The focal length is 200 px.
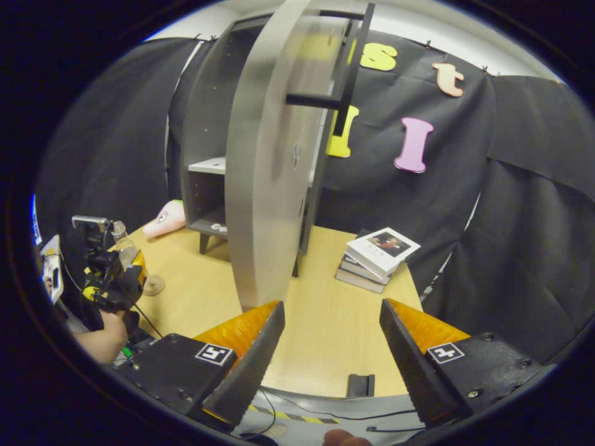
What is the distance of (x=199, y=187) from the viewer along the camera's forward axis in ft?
1.613

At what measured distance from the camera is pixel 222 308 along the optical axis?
45.5 cm

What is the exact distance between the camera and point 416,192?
2.673 ft

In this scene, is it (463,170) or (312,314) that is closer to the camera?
(312,314)

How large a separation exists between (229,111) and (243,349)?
62.9cm

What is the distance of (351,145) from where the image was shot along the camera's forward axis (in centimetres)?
80.4

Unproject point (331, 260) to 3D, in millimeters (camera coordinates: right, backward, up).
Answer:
(117, -677, -143)

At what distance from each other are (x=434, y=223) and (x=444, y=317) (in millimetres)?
610

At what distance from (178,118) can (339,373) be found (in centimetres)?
136.5

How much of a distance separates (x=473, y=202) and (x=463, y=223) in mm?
141

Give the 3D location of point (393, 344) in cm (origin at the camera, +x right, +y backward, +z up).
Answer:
(5.8, -9.5, -8.5)

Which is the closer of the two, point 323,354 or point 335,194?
point 323,354

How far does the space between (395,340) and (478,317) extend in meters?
1.012

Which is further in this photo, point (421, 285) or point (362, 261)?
point (421, 285)

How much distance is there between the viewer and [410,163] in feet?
2.514

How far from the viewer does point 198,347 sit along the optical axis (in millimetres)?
69

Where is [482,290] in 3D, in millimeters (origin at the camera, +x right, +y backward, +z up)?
(861, -606, -335)

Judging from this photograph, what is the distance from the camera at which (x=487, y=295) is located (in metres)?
0.565

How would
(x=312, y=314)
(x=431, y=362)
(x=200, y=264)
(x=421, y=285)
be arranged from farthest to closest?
1. (x=421, y=285)
2. (x=200, y=264)
3. (x=312, y=314)
4. (x=431, y=362)

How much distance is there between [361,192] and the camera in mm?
878

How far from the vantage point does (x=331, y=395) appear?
0.834 ft

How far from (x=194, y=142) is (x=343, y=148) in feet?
1.977

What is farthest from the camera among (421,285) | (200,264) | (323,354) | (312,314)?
(421,285)
